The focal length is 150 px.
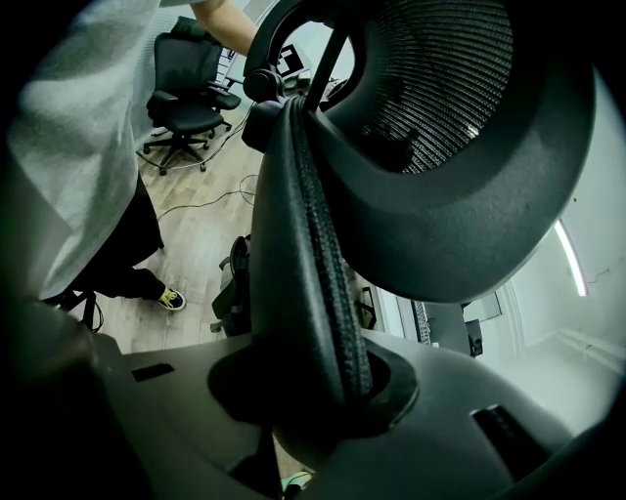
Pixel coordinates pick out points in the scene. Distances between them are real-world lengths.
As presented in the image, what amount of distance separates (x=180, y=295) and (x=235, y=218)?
716mm

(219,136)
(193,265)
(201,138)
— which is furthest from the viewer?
(219,136)

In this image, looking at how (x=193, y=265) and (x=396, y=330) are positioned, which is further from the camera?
(x=193, y=265)

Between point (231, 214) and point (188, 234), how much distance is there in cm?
38.7

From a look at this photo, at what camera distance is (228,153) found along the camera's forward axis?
4.444ft

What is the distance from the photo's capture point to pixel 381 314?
557mm

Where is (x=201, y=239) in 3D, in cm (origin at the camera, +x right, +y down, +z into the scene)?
(-79.3, -7.3, 88.2)

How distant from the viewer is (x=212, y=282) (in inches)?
32.62

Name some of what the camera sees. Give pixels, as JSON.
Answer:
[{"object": "headrest", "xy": [440, 146]}]

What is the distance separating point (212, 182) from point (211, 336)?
123.9 centimetres

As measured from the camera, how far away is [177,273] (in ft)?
2.305

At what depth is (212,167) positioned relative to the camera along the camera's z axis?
1.163 meters

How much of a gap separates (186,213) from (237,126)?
1.757m

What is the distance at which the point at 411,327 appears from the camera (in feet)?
1.932

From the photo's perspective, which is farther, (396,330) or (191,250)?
(191,250)

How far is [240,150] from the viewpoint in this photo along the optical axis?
1483 mm

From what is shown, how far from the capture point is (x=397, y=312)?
600 millimetres

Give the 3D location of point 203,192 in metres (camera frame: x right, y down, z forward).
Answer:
(-0.923, -0.479, 1.018)
